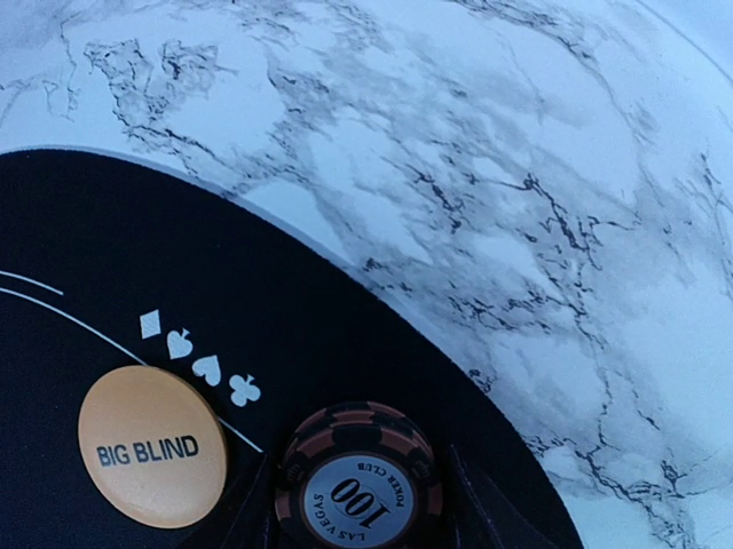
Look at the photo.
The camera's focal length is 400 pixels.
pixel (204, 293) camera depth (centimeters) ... 10.1
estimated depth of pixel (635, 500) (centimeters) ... 9.5
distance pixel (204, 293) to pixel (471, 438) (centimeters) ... 8.2
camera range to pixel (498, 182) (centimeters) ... 11.0
